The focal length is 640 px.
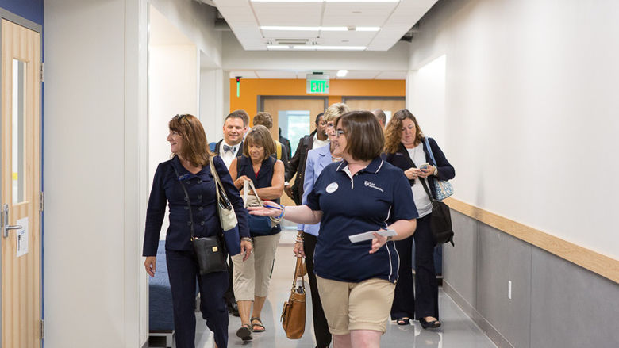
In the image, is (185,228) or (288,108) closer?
(185,228)

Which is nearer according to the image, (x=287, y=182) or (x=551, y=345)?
(x=551, y=345)

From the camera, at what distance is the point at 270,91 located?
14336mm

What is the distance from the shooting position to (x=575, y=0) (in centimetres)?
366

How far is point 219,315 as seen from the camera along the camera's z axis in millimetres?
3777

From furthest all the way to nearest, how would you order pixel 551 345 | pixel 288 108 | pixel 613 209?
pixel 288 108
pixel 551 345
pixel 613 209

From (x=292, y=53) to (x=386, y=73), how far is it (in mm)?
2410

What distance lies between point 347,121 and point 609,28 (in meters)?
1.43

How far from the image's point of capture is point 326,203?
3061 mm

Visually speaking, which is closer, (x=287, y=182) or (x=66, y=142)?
(x=66, y=142)

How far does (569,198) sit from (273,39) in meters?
5.95

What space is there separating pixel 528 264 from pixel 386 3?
3116mm

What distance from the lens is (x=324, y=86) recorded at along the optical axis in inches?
478

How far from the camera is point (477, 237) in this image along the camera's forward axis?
5.73 metres

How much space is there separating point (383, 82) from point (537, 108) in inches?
402

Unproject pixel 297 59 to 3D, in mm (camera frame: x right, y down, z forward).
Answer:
(-203, -1904, 10508)

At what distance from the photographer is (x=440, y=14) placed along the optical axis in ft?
25.2

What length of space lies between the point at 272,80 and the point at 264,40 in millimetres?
5375

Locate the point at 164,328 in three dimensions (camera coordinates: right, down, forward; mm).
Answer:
(-1105, 1181, 4848)

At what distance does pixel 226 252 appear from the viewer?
12.6ft

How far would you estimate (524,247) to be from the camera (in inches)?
175

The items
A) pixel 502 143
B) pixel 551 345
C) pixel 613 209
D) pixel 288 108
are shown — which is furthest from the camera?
pixel 288 108

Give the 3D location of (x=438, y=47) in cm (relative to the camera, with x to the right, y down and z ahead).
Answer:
(160, -157, 788)
